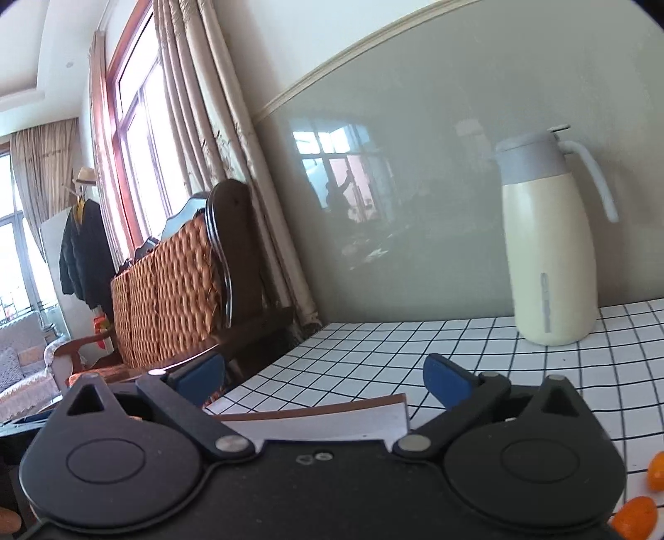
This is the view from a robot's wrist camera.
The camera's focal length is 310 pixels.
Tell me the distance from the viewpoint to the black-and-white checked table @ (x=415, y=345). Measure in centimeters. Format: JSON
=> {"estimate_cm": 48.5}
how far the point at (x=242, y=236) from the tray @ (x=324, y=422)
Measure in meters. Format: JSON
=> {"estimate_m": 0.513}
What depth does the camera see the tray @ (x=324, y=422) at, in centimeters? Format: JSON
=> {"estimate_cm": 31.4}
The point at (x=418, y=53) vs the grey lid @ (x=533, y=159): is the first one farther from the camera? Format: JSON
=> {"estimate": true}
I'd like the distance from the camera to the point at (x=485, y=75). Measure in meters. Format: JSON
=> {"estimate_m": 0.372}
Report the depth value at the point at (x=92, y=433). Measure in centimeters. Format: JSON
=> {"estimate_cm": 4.8}
